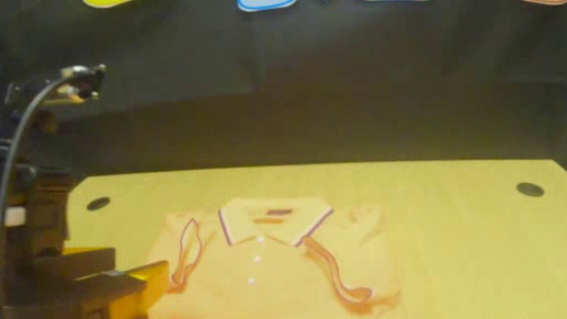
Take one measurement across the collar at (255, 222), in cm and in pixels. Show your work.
Real size ≈ 14.9 cm
Edge pixels: (221, 223), (320, 221)
Size in the image = √((320 − 221)² + (223 − 221)²) = 99 px
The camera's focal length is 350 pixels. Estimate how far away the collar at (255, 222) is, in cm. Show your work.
Depth = focal length × real size ÷ size in the image = 350 × 14.9 ÷ 99 = 52.7 cm
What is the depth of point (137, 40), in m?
0.529
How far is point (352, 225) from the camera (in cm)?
47.1
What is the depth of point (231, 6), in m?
0.502
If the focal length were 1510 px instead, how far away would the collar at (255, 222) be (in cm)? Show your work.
Depth = focal length × real size ÷ size in the image = 1510 × 14.9 ÷ 99 = 227.3 cm
